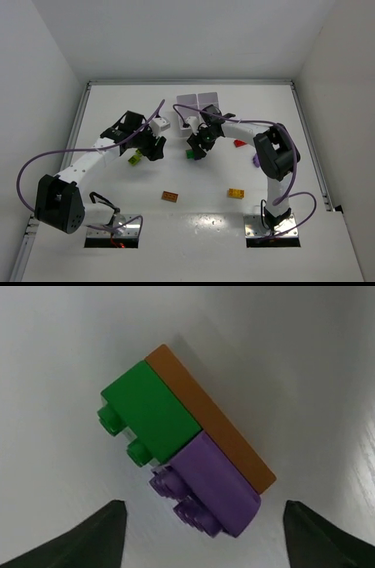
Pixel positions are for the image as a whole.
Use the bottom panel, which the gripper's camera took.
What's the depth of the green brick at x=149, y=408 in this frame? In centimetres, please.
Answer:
It's about 13.1 centimetres away.
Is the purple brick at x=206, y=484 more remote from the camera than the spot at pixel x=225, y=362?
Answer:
no
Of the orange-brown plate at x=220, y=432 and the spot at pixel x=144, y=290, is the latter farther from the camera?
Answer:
yes
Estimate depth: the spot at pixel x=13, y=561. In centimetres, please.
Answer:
About 9.0 centimetres.
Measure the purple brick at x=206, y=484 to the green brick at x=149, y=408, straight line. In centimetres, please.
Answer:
Looks like 3.3 centimetres.
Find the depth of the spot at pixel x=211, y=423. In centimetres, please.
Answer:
That's 13.3 centimetres.
